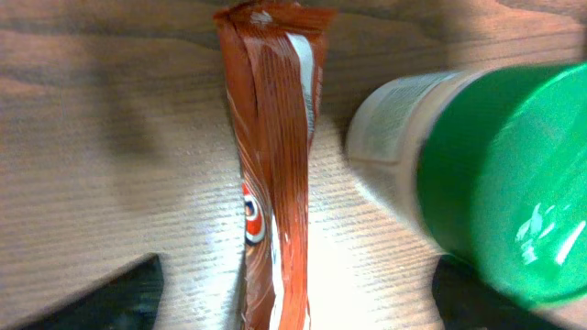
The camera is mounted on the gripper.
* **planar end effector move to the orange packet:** 0 inches left; 3 inches up
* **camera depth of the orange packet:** 4 inches
